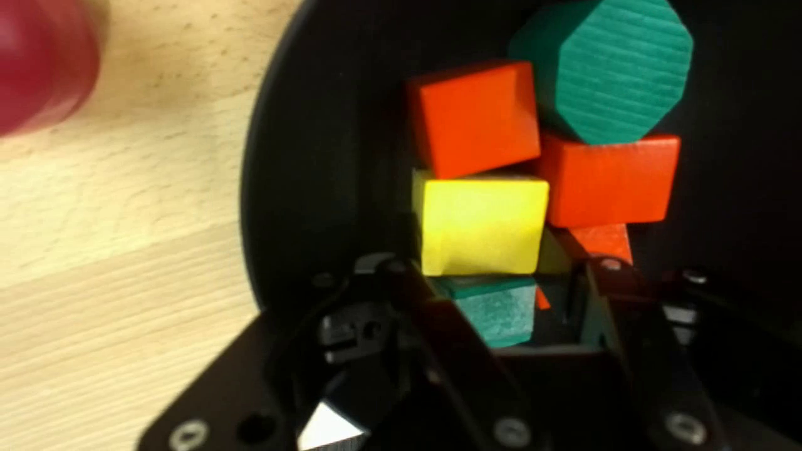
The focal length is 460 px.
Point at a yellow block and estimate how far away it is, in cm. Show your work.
Position in the image: (484, 226)
Edge pixels: (420, 225), (543, 227)
Apparent span = sqrt((543 - 420)**2 + (227 - 225)**2) = 123 px
True span ~ 3.8 cm
Depth = focal length * true span / apparent span = 460 * 3.8 / 123 = 14.2 cm
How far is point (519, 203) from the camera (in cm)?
13.7
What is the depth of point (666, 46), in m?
0.113
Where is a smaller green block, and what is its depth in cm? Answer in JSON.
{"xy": [499, 316], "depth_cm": 14.3}
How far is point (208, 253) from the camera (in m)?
0.177
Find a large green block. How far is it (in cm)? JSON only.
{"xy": [618, 74], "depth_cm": 11.6}
